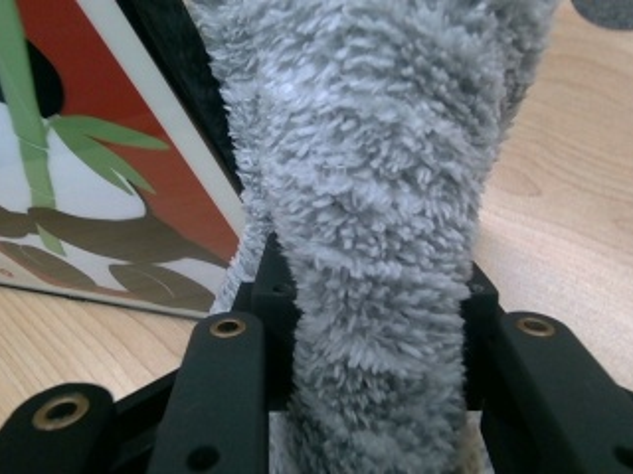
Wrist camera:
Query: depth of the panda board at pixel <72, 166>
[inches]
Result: about 4.8 inches
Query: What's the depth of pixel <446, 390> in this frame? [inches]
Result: about 2.9 inches
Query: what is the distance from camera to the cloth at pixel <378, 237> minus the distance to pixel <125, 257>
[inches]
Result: about -3.9 inches
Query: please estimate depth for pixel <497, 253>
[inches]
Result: about 7.0 inches
